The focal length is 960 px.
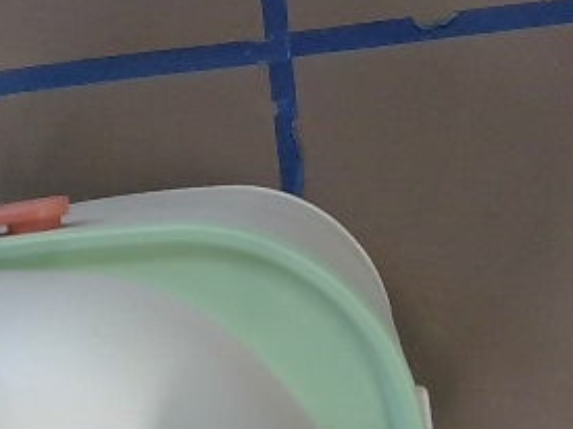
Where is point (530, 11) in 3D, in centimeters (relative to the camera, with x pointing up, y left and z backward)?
(7.9, -9.5, -37.2)

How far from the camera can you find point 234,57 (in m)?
0.385

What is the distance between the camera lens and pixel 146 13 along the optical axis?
1.263ft

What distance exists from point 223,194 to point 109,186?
0.057m

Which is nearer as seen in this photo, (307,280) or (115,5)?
(307,280)

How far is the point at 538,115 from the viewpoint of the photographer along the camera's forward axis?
378 millimetres

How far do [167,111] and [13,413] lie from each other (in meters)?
0.219

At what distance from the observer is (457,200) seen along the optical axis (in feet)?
1.265

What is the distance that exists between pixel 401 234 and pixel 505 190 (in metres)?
0.045

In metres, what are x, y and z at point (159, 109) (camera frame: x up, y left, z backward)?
(0.043, 0.052, -0.390)

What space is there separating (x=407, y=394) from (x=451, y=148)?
0.172m

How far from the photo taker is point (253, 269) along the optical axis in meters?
0.232

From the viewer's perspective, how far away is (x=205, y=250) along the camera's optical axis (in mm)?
233

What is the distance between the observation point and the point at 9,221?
25.2cm

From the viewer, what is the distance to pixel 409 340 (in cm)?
39.5

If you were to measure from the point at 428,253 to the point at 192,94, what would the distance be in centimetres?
11.4

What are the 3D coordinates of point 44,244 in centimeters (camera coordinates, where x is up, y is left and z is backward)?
(-0.7, 5.9, -23.7)

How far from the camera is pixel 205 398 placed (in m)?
0.185

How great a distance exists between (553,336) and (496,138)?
0.272 feet
